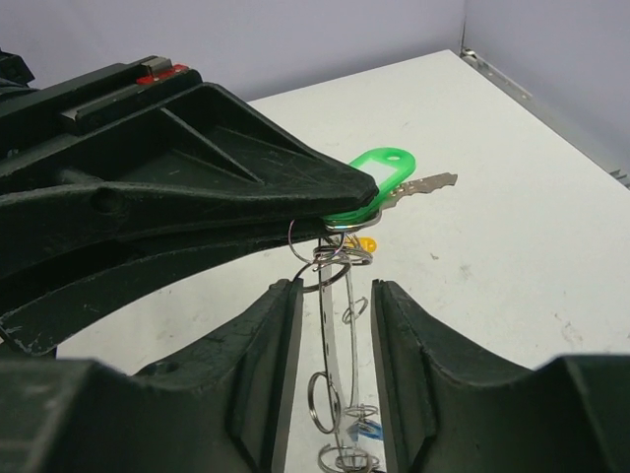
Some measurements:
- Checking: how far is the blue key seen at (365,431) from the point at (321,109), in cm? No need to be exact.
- About 52 cm
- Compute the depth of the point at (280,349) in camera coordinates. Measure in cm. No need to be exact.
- About 12 cm
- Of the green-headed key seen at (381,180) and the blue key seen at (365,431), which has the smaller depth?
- The green-headed key
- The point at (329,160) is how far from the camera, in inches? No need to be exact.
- About 6 in
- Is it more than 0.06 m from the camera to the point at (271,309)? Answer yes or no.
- Yes
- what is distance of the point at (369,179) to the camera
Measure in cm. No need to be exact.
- About 14 cm
